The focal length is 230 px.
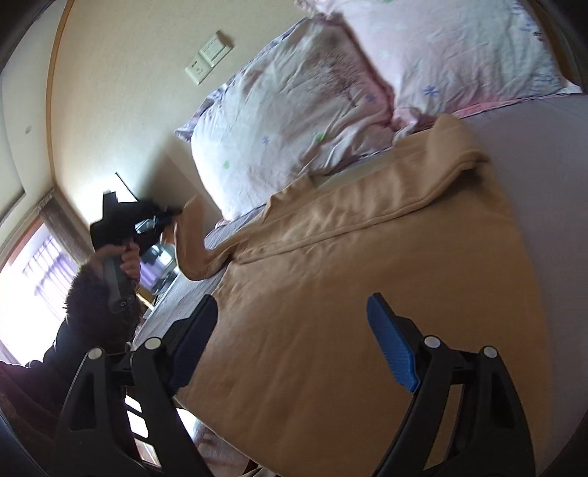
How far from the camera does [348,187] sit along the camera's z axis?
0.987ft

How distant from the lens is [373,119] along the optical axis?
0.361 metres

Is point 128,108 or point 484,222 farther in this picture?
point 128,108

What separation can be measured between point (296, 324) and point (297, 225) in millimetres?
149

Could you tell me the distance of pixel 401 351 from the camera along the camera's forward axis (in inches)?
2.86

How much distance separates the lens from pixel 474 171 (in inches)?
6.66

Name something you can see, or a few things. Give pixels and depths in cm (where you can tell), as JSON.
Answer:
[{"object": "tan fleece garment", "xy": [349, 286], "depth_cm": 17.5}, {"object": "grey-lilac bed sheet", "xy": [544, 176]}, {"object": "switch plate", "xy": [210, 59], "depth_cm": 47.7}, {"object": "window", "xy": [33, 272]}]

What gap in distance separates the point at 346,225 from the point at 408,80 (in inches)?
12.01

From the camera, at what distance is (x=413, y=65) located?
251 millimetres

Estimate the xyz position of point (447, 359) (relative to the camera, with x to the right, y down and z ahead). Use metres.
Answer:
(0.055, 0.042, 0.058)

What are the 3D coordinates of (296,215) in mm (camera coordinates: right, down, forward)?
(7, -36, 332)

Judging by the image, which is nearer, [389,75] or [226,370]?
[226,370]

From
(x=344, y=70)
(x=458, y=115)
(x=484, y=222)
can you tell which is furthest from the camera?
(x=344, y=70)

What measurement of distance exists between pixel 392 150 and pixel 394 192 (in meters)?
0.161

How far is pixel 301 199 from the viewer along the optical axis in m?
0.399

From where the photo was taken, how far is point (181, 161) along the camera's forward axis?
75.3 cm

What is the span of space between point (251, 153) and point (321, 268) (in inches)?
14.27

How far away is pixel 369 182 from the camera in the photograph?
0.270 metres
